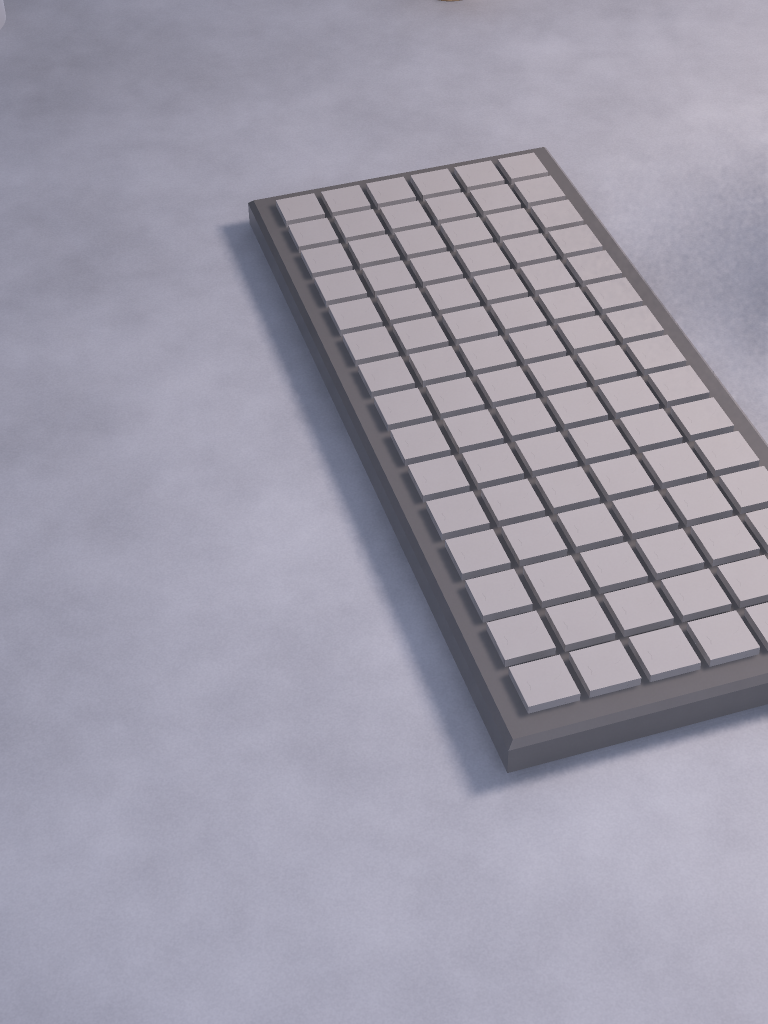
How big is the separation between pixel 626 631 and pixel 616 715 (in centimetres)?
3.1

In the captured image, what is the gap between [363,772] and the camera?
0.494 metres

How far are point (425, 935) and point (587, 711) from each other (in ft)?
0.268

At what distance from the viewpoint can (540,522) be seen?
54.6 centimetres

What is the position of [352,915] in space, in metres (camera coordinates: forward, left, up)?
(0.459, 0.008, -0.108)

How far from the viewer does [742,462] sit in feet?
1.854

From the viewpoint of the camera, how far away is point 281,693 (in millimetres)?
517

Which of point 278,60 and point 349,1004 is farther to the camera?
point 278,60

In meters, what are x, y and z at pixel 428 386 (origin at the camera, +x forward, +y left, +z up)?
(0.598, -0.016, 0.044)

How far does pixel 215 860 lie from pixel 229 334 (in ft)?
0.795

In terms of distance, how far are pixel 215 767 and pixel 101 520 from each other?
116mm

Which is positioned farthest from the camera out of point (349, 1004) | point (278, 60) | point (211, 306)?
point (278, 60)

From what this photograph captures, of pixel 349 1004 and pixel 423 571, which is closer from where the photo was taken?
pixel 349 1004

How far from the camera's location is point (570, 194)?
69.2cm

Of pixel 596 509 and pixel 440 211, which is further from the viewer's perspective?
pixel 440 211

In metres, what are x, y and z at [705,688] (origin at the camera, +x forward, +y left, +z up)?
(0.497, -0.093, -0.051)

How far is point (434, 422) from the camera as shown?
0.583 m

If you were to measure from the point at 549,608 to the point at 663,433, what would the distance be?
0.092 metres

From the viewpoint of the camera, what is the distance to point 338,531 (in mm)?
569

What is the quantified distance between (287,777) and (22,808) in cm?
7.6

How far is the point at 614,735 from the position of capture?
494mm

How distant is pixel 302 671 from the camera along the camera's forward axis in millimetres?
523

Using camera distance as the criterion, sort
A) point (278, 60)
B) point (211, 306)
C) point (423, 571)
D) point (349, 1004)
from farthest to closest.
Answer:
point (278, 60) → point (211, 306) → point (423, 571) → point (349, 1004)
